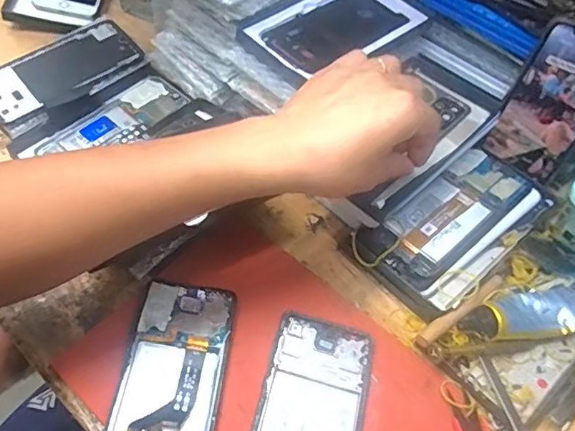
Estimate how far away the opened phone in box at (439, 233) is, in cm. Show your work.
Endpoints: (389, 288), (513, 168)
True size ≈ 15.3 cm
Size in the image = √((513 − 389)² + (288 − 168)²) = 173 px
Focal length ≈ 520 px
Depth = focal length × true size ÷ size in the image = 520 × 15.3 ÷ 173 = 46.0 cm
